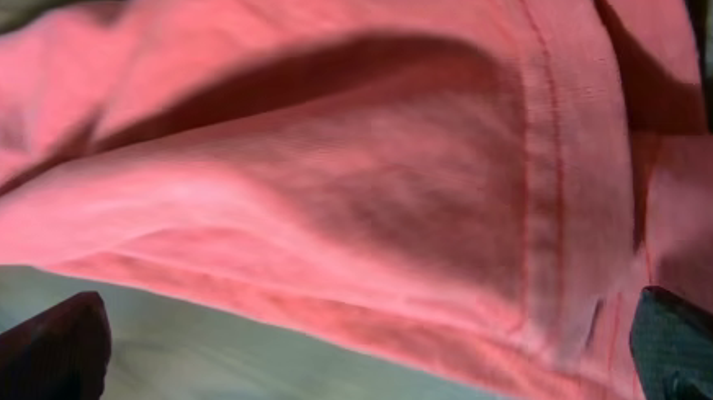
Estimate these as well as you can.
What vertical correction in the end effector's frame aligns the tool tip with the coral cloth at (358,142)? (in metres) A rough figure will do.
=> up 0.02 m
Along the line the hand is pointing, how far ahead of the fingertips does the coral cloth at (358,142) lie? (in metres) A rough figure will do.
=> 0.03 m
